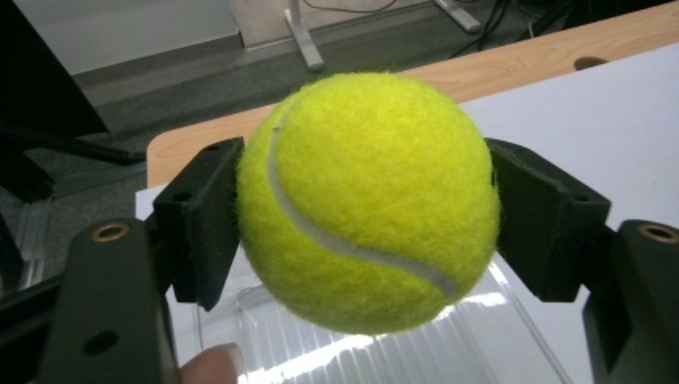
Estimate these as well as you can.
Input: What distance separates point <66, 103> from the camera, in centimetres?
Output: About 105.9 centimetres.
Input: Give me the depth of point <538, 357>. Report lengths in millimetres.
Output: 226 millimetres.
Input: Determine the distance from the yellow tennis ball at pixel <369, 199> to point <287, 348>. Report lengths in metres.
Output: roughly 0.194 metres
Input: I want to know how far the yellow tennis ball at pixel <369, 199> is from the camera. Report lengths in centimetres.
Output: The yellow tennis ball at pixel <369, 199> sits about 7.7 centimetres away.
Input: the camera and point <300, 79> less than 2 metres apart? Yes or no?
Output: Yes
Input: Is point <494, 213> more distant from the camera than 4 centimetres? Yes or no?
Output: Yes
